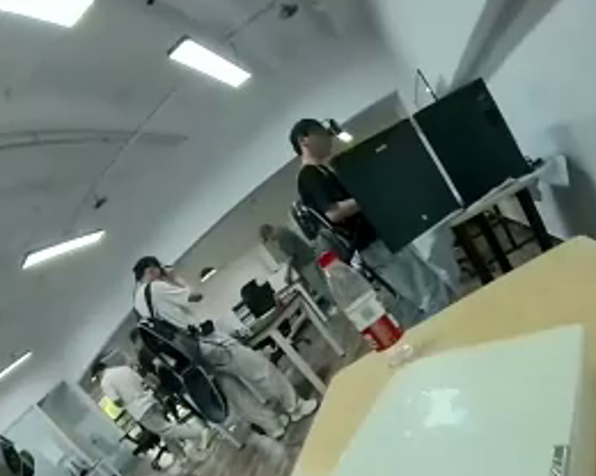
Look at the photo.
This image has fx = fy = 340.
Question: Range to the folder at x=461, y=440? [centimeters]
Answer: 20.3 centimeters

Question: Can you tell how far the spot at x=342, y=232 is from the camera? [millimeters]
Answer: 1867 millimeters

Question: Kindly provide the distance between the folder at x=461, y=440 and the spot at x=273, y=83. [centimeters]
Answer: 496.9 centimeters

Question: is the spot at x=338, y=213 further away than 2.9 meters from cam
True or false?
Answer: false

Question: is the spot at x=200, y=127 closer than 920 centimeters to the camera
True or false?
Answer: true

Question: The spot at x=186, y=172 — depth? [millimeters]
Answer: 5184 millimeters

